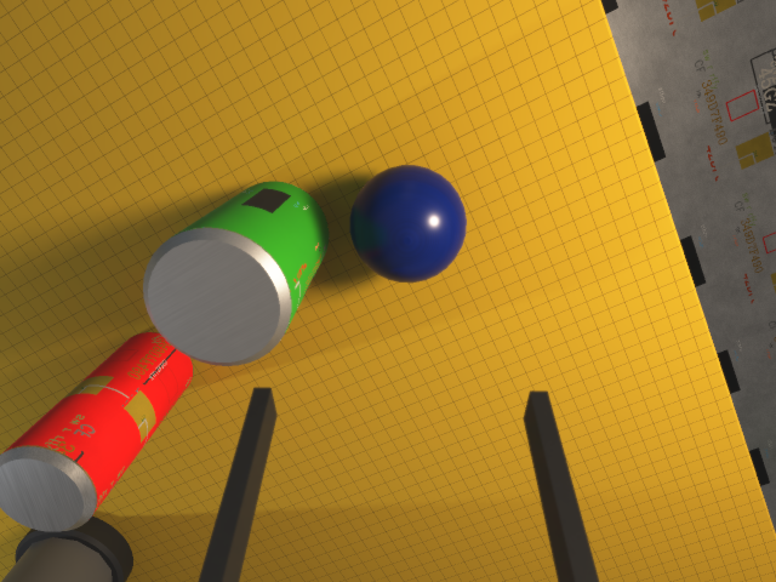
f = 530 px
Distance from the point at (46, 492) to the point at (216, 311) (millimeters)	131 mm
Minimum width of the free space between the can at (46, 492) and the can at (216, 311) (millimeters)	77 mm
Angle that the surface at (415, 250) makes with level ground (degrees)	12 deg
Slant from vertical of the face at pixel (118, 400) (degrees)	0 deg
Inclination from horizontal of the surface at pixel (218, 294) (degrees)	0 deg
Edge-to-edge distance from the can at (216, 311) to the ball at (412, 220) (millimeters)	18 mm
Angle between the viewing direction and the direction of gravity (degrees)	22 deg
